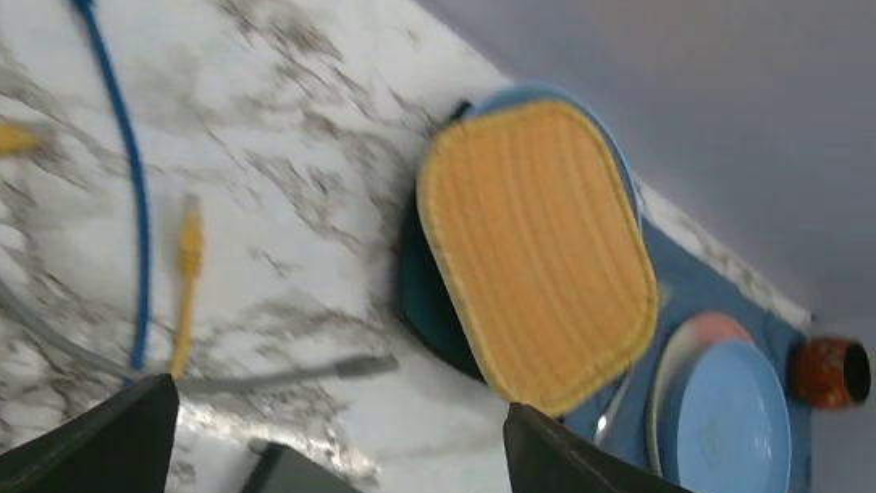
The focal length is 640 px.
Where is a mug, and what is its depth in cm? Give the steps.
Location: (831, 375)
Endpoints: (829, 338), (829, 408)
Apparent size = 408 - 338 = 70 px
Actual size ≈ 7.6 cm
Depth = focal length × actual size / apparent size = 640 × 7.6 / 70 = 69.5 cm
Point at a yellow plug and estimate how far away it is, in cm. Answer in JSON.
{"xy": [191, 233], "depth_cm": 33.0}
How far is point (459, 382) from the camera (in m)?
0.449
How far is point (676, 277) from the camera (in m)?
0.593
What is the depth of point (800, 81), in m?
0.429
